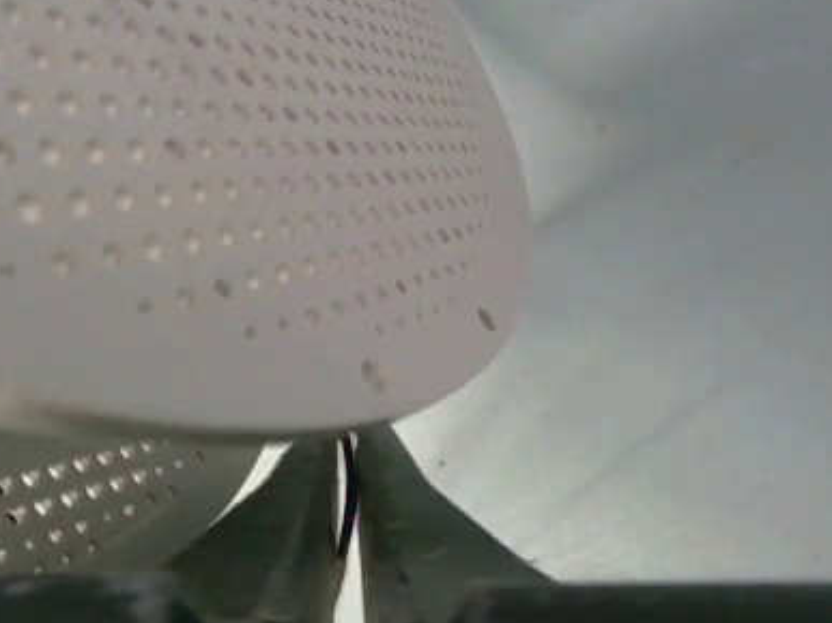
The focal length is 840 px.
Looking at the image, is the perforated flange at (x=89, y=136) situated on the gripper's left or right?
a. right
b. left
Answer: b.
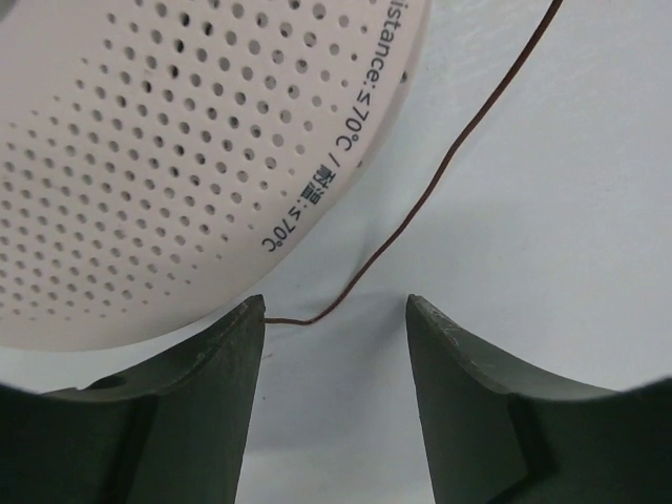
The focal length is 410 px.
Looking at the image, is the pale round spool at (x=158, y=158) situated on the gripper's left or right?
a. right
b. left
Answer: b.
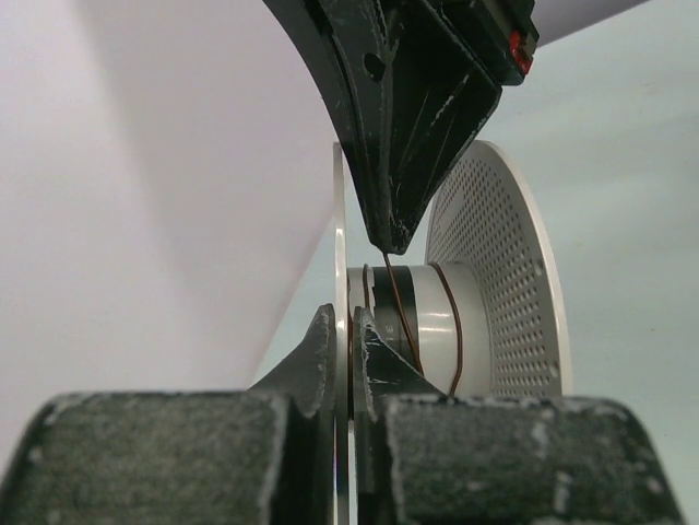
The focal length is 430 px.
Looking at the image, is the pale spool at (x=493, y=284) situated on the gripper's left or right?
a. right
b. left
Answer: a.
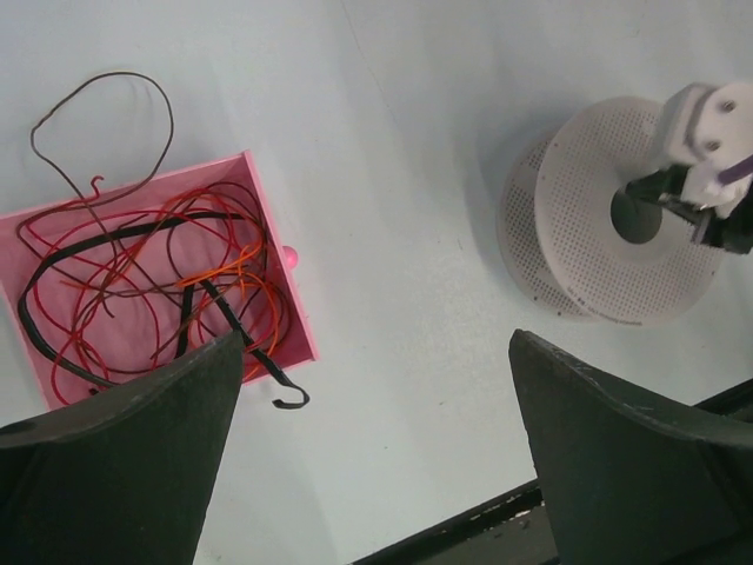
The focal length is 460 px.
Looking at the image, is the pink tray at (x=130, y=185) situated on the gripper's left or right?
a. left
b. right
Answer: a.
